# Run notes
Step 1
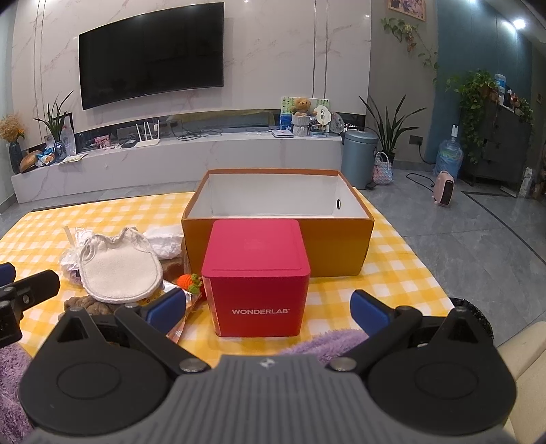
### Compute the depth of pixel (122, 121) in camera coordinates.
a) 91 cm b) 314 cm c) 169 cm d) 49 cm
c)

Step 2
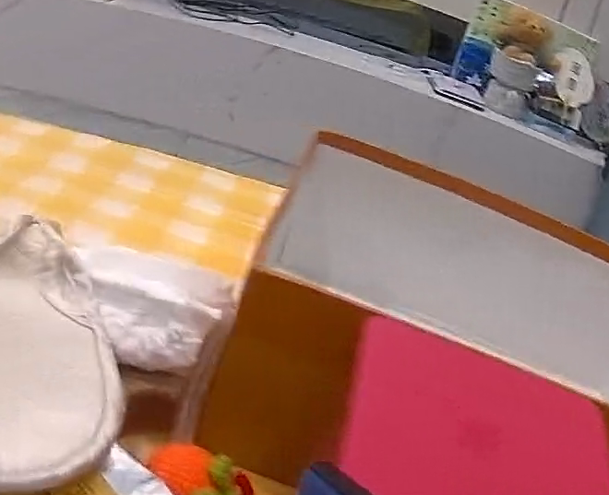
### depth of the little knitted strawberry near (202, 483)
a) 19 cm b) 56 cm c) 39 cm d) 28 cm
d)

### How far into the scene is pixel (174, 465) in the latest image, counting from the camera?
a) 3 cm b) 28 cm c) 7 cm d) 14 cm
b)

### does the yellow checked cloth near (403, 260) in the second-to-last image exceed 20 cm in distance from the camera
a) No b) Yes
b)

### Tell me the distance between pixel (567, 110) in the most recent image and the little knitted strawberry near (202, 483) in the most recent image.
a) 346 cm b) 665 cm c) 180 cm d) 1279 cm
c)

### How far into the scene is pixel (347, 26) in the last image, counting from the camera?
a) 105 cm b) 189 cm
b)

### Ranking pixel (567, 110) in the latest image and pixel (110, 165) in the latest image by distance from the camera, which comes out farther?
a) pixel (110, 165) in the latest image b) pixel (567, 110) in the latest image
b)

